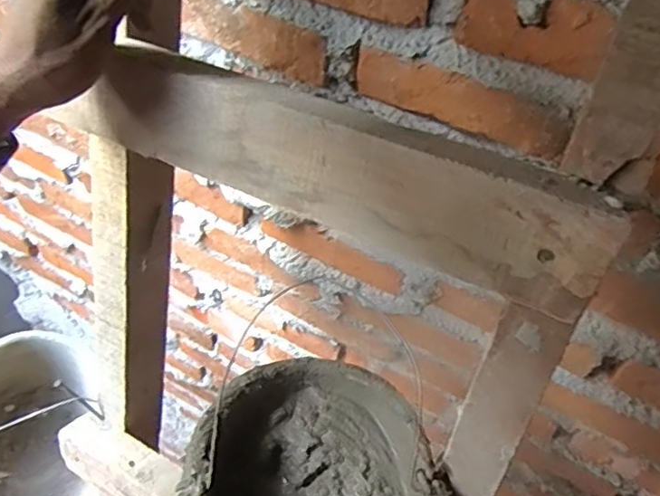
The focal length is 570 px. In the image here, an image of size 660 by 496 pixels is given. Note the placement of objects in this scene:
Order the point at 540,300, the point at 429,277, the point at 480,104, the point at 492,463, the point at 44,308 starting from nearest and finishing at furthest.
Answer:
the point at 540,300 → the point at 492,463 → the point at 480,104 → the point at 429,277 → the point at 44,308

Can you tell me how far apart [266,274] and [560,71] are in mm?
486

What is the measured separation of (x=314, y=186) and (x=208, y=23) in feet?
0.998

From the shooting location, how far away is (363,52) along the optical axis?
51.8 cm

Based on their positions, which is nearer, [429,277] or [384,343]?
[429,277]

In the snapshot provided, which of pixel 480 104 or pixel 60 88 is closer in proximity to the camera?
pixel 60 88

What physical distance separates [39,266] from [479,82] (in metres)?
1.057

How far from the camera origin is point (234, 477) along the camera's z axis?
0.479 m

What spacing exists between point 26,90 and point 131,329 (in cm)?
29.5

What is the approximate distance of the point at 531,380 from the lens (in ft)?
1.266

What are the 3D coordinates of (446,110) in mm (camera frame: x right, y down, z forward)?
(104, -122, 511)

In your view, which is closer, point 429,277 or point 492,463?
point 492,463

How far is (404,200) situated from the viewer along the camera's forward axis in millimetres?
332

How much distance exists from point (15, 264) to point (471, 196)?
1.204 metres

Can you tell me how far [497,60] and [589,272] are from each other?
0.774 feet

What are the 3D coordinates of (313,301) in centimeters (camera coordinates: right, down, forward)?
(-2.2, 7.4, 78.3)

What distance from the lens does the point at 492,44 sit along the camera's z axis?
450mm

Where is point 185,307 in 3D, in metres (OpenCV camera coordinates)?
(-0.244, 0.100, 0.961)

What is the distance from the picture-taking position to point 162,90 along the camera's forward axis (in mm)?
383

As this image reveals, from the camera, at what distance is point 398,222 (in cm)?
34.0

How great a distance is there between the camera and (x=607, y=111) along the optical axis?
0.307 metres

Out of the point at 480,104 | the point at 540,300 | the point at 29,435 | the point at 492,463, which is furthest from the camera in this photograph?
the point at 29,435

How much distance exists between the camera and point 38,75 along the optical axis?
326 millimetres
